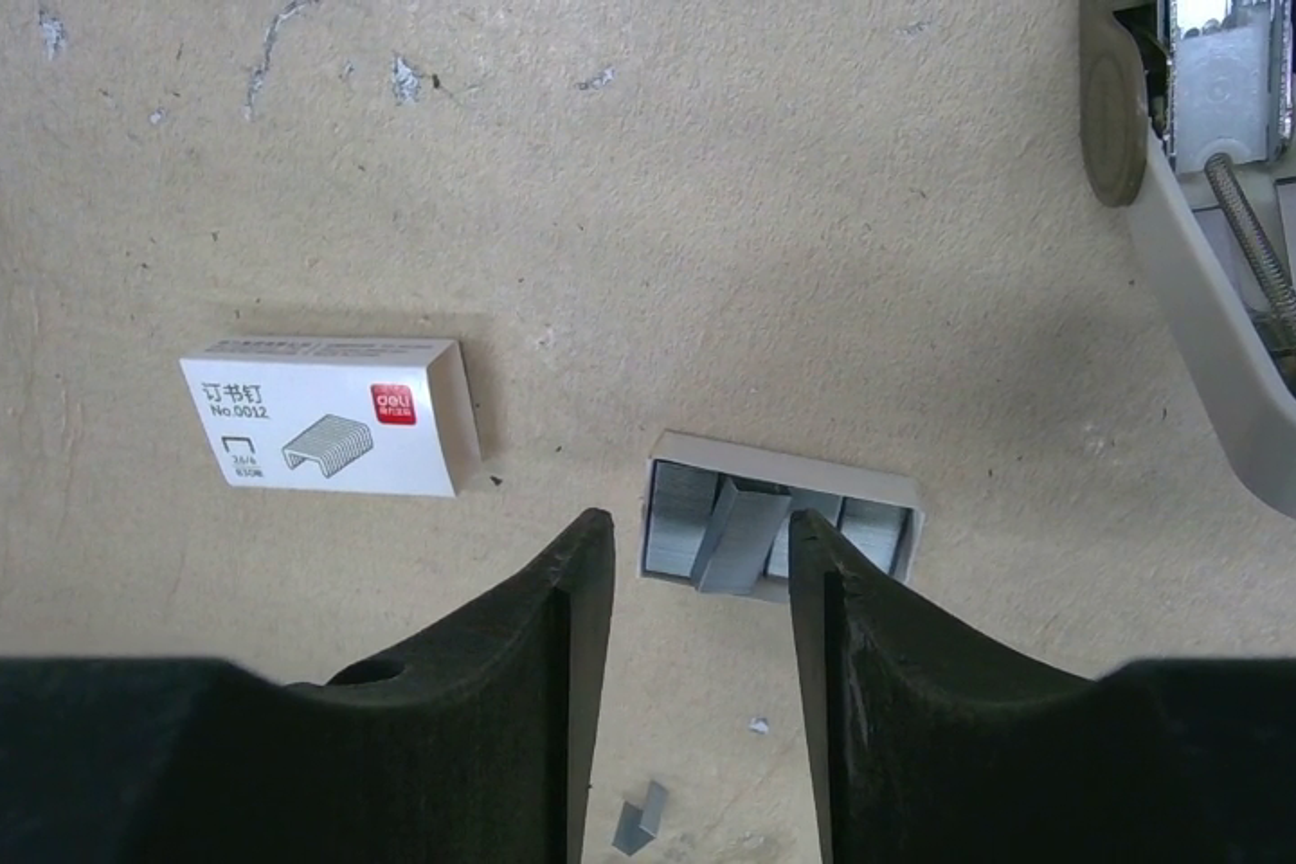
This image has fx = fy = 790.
Is it the small white staple box or the stapler that's closer to the camera?

the stapler

Need the small white staple box's length. I need it in centimetres.

approximately 5.7 cm

What does the small white staple box measure across in centimetres?

approximately 3.2 cm

What distance separates the worktop @ (x=798, y=216) from the stapler @ (x=1271, y=386) in centimetres?

approximately 8.3 cm

